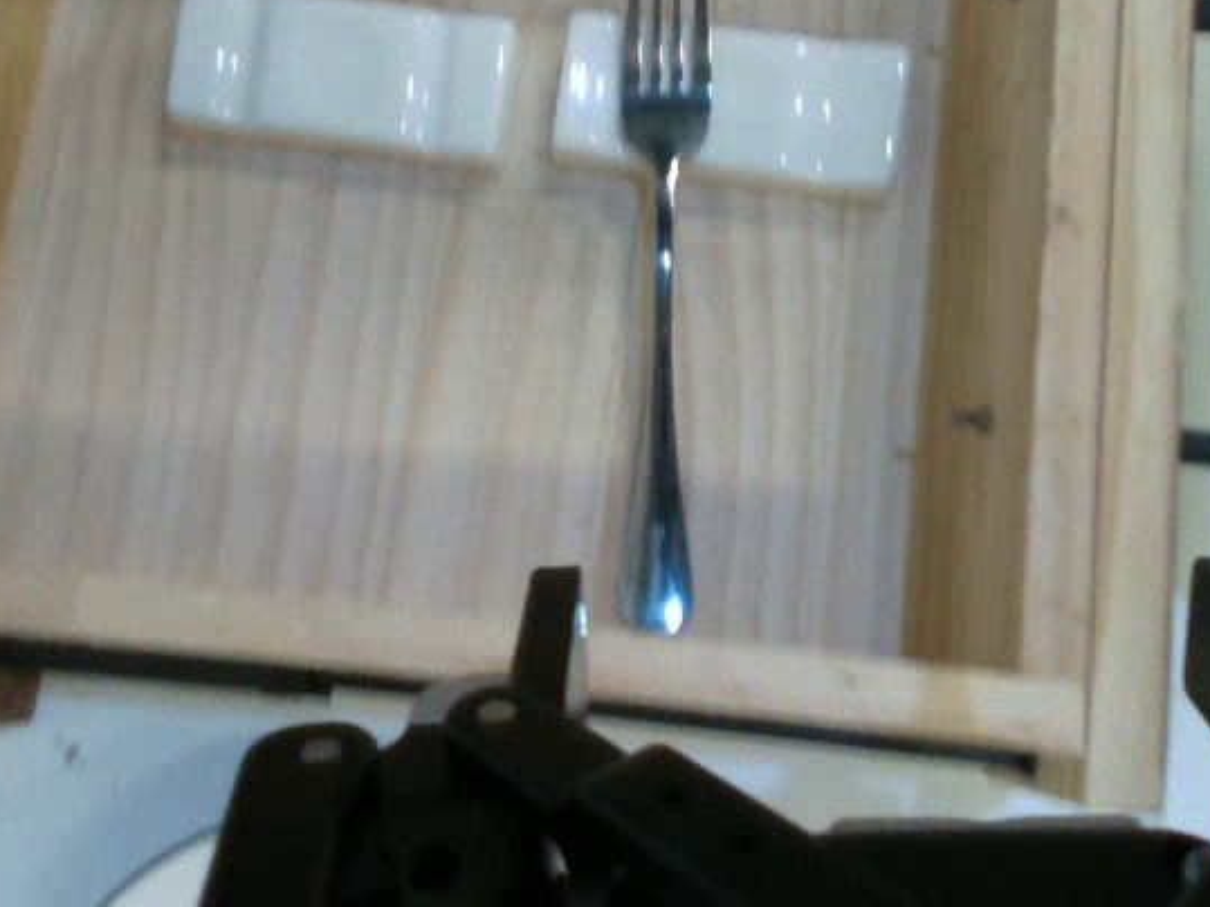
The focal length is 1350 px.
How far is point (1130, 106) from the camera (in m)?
0.331
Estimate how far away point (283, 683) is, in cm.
34.5
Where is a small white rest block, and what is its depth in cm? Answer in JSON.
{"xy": [326, 70], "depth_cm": 41.4}
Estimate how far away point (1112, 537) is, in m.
0.305
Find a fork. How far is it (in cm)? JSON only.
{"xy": [665, 111], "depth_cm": 39.8}
